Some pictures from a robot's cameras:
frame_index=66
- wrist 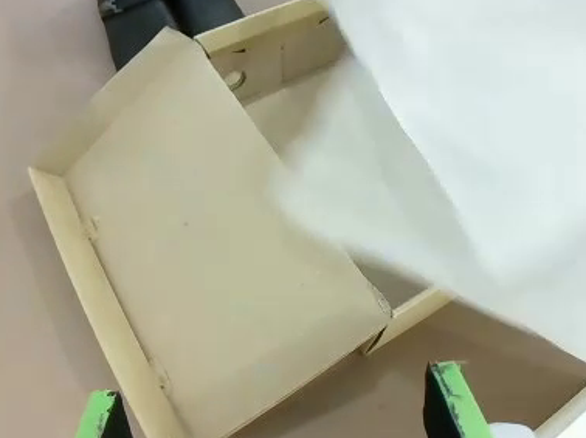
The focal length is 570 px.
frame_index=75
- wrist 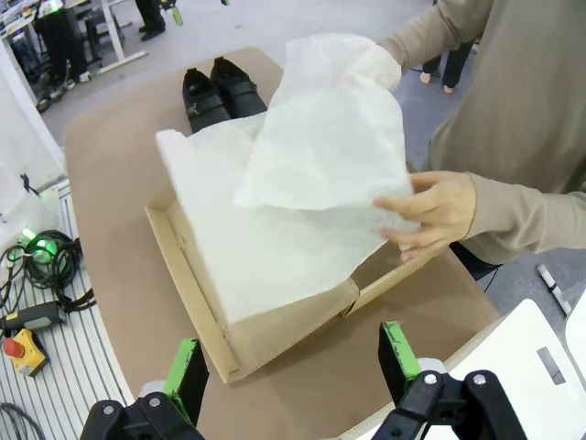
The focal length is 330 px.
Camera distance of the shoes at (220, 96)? 70.9 centimeters
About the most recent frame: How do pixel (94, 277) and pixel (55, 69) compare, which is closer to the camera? Pixel (94, 277)
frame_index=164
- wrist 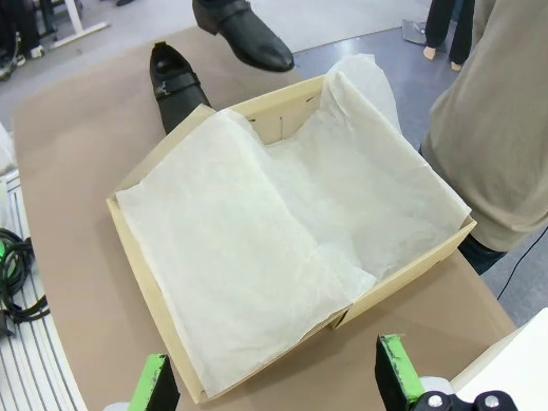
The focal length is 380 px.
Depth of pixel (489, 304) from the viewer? 50.4 centimeters
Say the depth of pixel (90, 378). 46.4 centimeters
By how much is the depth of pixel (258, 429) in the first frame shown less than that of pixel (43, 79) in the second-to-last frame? 185.4 centimeters
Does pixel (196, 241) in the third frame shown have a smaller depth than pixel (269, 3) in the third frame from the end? Yes
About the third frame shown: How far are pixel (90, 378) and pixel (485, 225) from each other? 66.1 centimeters
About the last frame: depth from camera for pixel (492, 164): 50.9 centimeters
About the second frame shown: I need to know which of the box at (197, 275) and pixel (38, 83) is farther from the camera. Pixel (38, 83)
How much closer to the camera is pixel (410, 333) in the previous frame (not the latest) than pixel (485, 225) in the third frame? 9.0 centimeters
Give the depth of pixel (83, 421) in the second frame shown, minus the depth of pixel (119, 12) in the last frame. -198.9 centimeters
